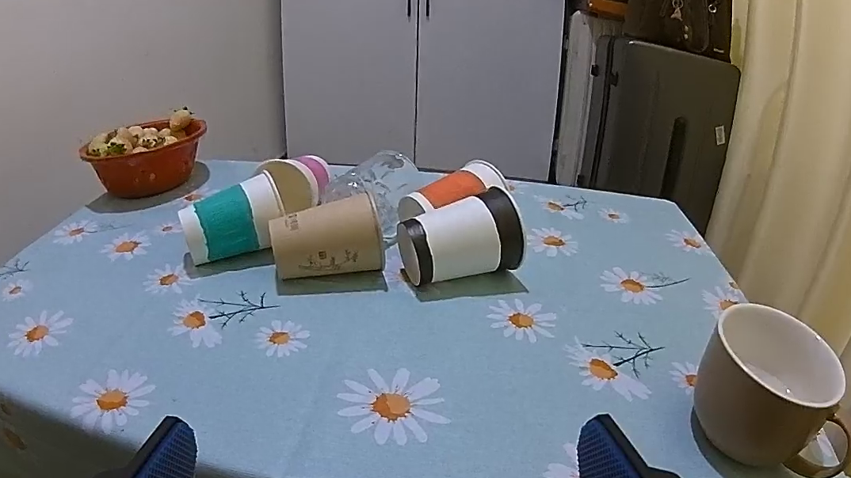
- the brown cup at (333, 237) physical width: 5.7 centimetres
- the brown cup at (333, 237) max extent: 8.5 centimetres
